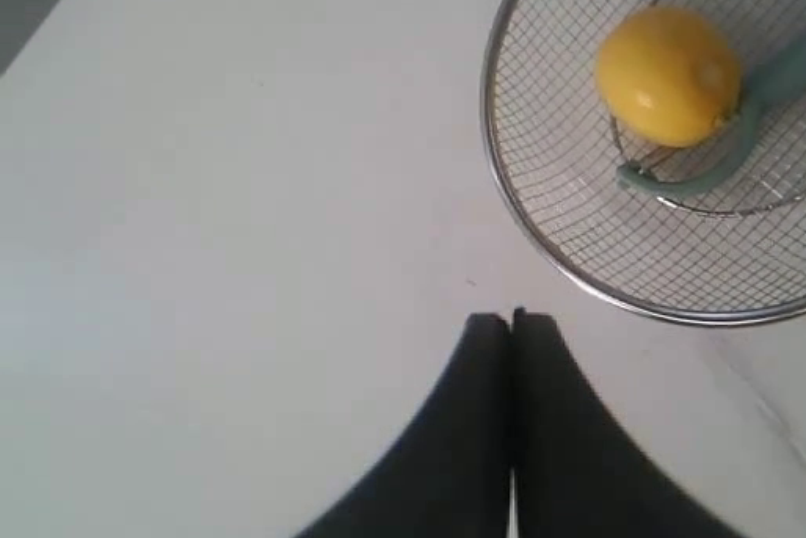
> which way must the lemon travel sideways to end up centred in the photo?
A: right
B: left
B
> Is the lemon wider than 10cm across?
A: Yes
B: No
B
